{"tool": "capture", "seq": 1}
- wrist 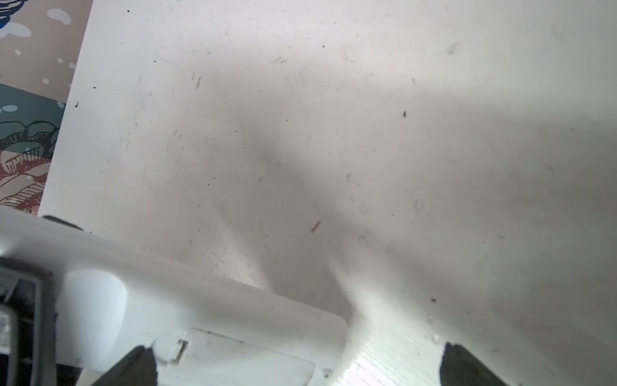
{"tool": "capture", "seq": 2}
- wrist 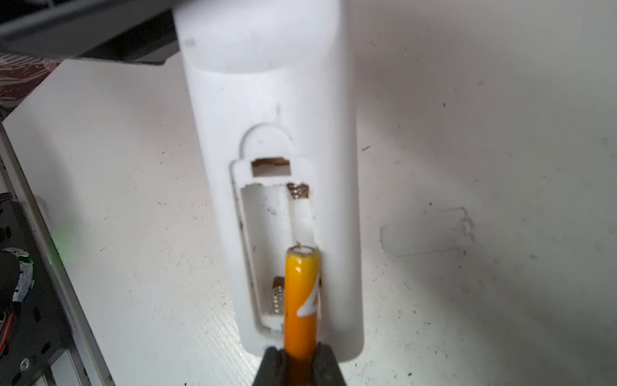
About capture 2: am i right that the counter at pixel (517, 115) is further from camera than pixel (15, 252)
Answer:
No.
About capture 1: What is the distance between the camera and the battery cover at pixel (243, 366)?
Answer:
12.3 centimeters.
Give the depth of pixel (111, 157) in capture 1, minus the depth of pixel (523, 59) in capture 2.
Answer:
5.8 centimeters.
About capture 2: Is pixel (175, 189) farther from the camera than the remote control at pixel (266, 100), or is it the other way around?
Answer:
Pixel (175, 189).
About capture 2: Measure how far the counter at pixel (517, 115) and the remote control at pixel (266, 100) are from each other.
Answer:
23.7 centimeters.
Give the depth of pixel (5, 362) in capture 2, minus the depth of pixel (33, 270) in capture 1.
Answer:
17.7 centimeters.
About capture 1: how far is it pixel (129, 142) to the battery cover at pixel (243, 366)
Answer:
25.5 centimeters.
